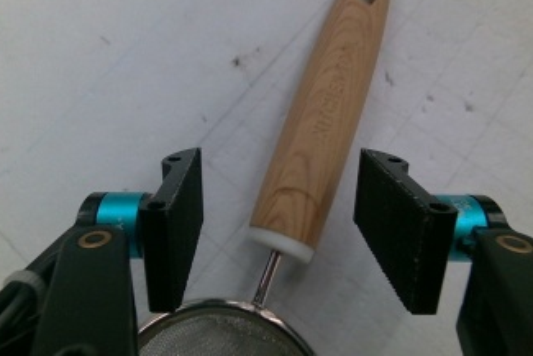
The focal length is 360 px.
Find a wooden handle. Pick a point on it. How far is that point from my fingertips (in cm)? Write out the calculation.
Where the fingertips would meet: at (276, 182), depth ≈ 11.4 cm
Wooden handle: at (302, 176), depth ≈ 10.7 cm
Forward = object depth - fingertip depth = 10.7 - 11.4 = -0.7 cm
Right of the fingertips ≈ 0.7 cm
Down from the fingertips ≈ -0.2 cm
Straight-line distance = √(forward² + right² + down²) = √((-0.7)² + 0.7² + (-0.2)²) = 1.0 cm
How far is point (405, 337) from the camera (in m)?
0.109
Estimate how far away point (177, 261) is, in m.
0.073
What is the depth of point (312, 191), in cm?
10.6
